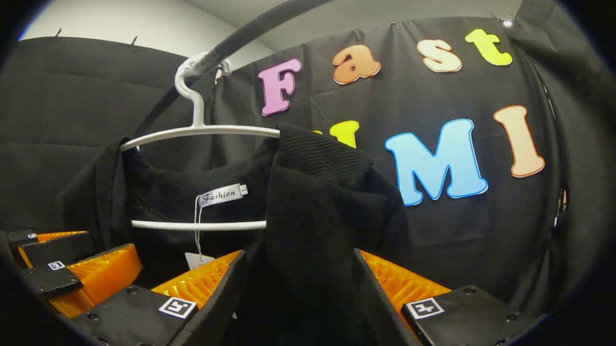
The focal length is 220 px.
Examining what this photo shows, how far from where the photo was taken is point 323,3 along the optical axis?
0.103 metres

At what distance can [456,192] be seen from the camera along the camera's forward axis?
61.4 centimetres

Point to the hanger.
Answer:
(200, 131)

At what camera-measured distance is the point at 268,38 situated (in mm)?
2122

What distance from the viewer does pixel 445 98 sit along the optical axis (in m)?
0.651

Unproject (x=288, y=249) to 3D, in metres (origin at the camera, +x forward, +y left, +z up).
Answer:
(0.150, 0.014, -0.064)

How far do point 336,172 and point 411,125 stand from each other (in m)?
0.672

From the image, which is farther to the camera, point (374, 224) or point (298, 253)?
point (374, 224)

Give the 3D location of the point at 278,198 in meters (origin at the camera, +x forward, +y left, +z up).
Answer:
(0.153, 0.021, -0.021)

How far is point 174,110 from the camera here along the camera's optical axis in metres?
0.961

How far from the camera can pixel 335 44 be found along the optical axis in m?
0.923

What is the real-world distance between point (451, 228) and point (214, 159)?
1112 mm

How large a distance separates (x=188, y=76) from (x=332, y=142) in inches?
6.27

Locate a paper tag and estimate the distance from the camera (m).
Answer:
(221, 194), 0.190 m

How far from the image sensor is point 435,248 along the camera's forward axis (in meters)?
0.629

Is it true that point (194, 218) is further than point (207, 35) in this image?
No

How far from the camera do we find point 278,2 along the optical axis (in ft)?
4.885

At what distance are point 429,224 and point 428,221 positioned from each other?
0.041ft

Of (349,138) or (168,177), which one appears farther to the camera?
(349,138)
